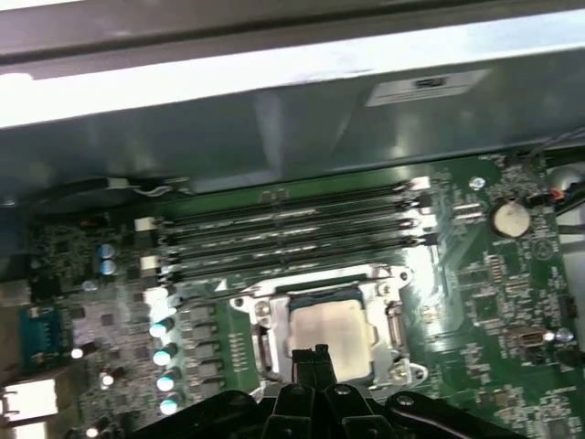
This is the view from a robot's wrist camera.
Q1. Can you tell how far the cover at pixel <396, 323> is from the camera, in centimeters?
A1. 20.0 cm

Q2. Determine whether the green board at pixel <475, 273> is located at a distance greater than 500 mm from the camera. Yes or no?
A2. no

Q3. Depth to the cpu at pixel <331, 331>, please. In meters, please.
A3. 0.196 m

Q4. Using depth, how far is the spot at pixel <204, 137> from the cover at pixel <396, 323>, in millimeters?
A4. 145 mm

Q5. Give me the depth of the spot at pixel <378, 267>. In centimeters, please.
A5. 20.5 cm

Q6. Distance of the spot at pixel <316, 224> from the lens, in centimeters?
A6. 20.6 cm

